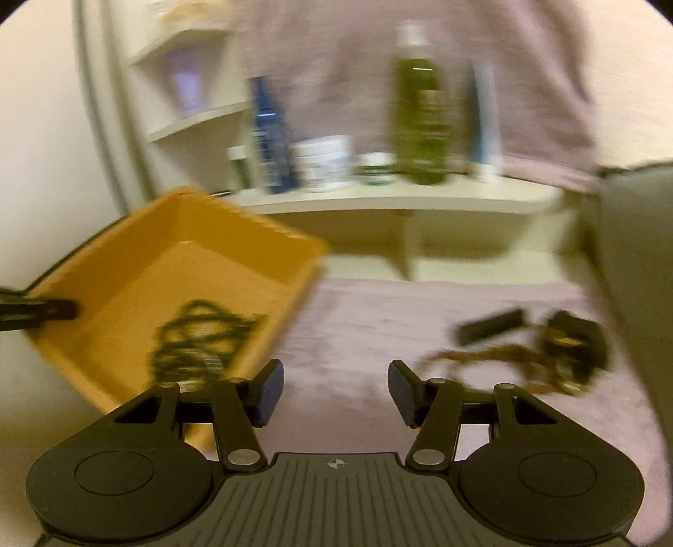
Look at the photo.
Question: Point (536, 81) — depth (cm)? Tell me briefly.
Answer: That's 22.5 cm.

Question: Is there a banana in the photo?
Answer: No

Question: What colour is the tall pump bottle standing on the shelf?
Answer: Green

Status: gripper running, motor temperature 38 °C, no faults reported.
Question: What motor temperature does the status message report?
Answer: 38 °C

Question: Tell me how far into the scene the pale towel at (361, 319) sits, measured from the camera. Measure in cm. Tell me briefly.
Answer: The depth is 30.6 cm.

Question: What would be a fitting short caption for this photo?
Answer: Gripper facing a tilted bin and shelf

